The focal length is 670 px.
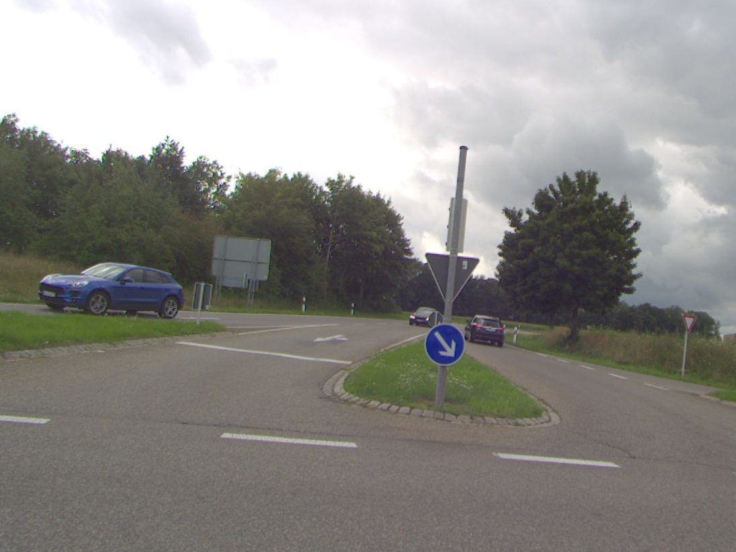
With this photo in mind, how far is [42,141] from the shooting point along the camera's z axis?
50365 mm

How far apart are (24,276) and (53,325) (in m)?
17.7

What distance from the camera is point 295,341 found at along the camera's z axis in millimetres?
21022

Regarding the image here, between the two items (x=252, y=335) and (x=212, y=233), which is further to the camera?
(x=212, y=233)

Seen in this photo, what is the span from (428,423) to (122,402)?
12.1 ft

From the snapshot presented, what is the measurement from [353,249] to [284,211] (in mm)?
17145

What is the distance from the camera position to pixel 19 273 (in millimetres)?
30133

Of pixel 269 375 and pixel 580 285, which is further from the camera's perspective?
pixel 580 285

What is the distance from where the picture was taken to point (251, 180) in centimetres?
5044

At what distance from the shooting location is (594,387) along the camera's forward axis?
55.5 feet

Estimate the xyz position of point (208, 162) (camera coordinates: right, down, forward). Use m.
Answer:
(-13.94, -9.66, 62.97)

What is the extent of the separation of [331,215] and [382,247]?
18.4ft

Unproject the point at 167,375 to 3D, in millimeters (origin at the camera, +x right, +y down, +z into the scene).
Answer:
(-3023, 1488, 10644)

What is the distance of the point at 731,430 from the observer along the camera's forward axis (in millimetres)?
11027

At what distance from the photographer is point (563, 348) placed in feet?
132

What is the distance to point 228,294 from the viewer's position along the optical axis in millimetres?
44615

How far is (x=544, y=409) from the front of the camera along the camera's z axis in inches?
393

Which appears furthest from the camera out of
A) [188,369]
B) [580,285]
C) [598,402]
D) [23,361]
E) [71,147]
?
[71,147]

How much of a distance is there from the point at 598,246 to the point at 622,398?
2938cm

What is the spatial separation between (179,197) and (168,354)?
126ft

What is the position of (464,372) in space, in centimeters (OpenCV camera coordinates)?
(210, 200, 1421)

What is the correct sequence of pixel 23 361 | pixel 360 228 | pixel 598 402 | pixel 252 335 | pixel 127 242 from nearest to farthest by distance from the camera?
pixel 23 361
pixel 598 402
pixel 252 335
pixel 127 242
pixel 360 228

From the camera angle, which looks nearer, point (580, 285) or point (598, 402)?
point (598, 402)
